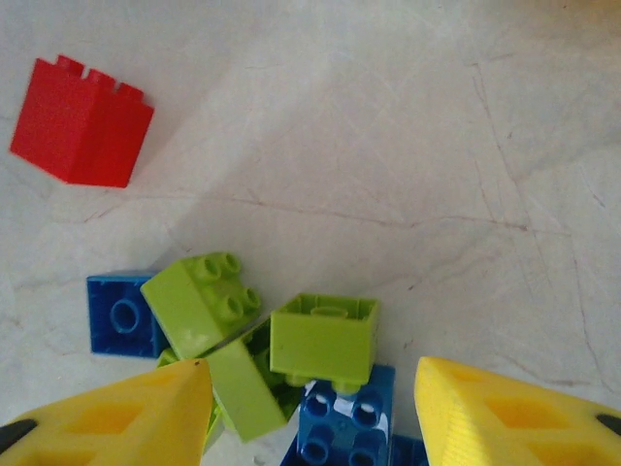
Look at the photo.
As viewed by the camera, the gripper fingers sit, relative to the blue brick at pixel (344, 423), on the left.
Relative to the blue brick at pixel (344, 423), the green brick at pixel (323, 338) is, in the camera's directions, 0.01 m left, 0.03 m up and 0.01 m back.
